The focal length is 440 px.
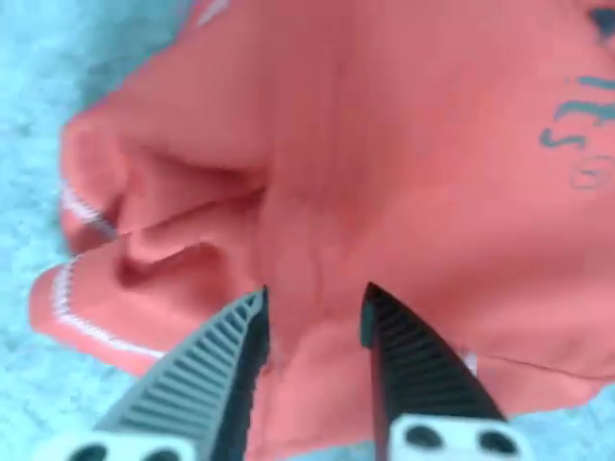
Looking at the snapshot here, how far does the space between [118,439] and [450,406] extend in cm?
6.0

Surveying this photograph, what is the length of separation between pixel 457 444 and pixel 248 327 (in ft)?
0.179

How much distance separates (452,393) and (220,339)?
5.2 centimetres

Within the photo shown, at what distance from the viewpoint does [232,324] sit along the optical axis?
110 mm

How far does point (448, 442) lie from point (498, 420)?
0.015 metres

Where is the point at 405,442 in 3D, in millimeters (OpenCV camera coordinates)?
(18, 36, 73)

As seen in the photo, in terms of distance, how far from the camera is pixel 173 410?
83 mm

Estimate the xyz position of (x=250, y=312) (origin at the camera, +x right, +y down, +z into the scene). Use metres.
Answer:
(-0.013, 0.022, 0.114)

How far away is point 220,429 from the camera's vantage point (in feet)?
0.265

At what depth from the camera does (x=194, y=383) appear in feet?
0.295

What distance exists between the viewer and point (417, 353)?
0.099 meters

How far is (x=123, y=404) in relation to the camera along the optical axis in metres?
0.084

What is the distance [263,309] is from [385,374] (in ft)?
0.131

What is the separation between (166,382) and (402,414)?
0.155ft

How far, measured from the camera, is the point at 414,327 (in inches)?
4.30

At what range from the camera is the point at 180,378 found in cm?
9.1

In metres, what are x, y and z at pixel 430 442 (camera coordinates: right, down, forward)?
(0.022, 0.036, 0.074)

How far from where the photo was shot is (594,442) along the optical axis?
0.211m
